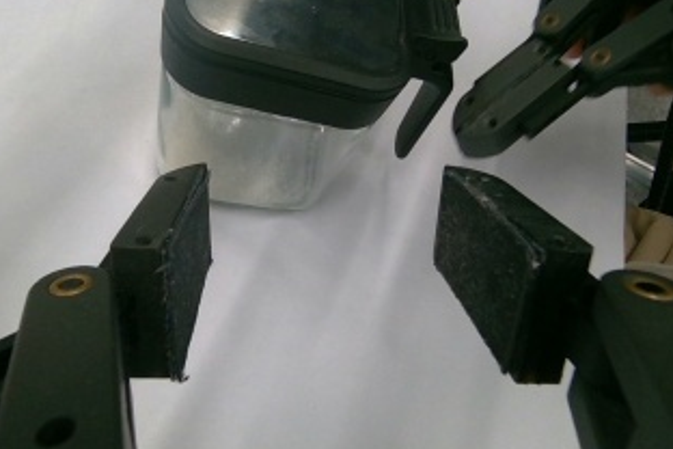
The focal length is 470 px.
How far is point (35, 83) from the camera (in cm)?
20.2
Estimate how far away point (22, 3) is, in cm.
22.0
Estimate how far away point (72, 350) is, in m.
0.056
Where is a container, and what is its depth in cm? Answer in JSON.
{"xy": [303, 33], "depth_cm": 13.3}
